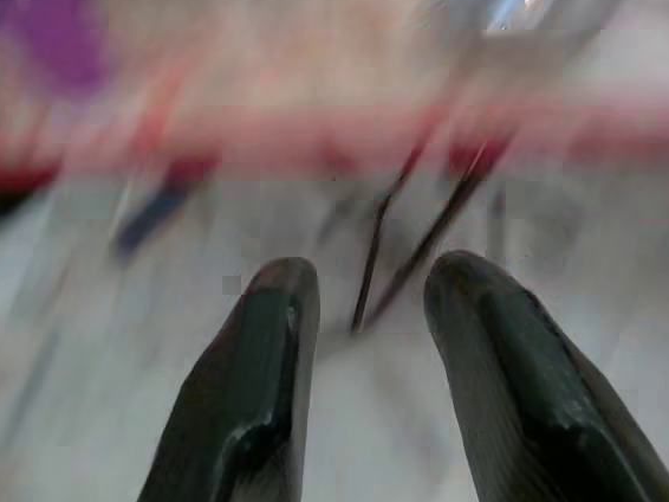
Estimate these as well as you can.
From the viewpoint of this shot, is pixel 653,338 under 190 centimetres away? Yes
How far off is pixel 378,418 from whoever took this picture? Answer in a sentence. It's 89.6 centimetres away.
What's the camera depth reading for pixel 505,136? Tell me briefly. 23.7 centimetres, roughly.
When you look at this picture and think about how far things are from the camera, which would you say is nearer, pixel 459,145 or pixel 296,270? Answer in a sentence. Pixel 296,270 is nearer.
farther from camera: pixel 344,102 or pixel 450,146? Answer in a sentence. It's pixel 344,102.
